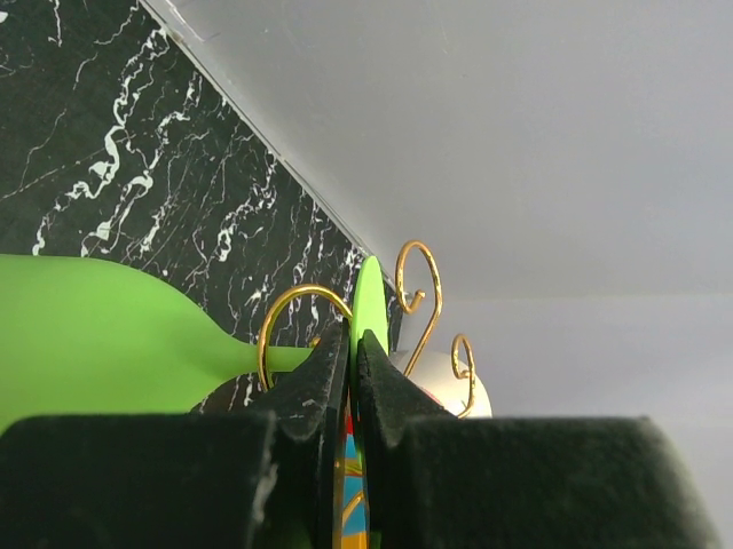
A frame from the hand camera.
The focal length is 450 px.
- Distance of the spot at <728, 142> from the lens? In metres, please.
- 0.56 m.
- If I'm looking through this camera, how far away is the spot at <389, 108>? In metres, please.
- 0.61 m.
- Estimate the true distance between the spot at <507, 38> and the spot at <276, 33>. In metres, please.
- 0.27 m.
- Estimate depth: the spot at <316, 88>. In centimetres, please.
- 60 cm.
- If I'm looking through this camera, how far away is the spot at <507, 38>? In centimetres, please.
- 50 cm.
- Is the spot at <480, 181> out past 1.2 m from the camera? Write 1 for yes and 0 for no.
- 0
